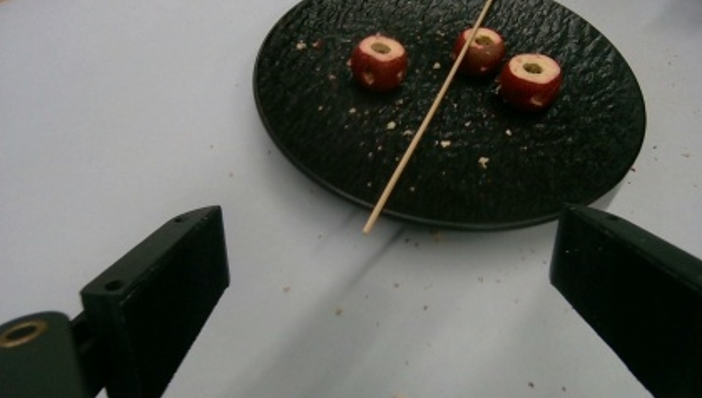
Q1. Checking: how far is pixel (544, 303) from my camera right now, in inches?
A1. Somewhere near 6.0 in.

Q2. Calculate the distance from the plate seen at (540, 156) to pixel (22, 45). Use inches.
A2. Close to 13.1 in.

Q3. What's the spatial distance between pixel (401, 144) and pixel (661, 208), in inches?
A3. Around 5.2 in.

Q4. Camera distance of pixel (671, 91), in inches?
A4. Around 8.8 in.

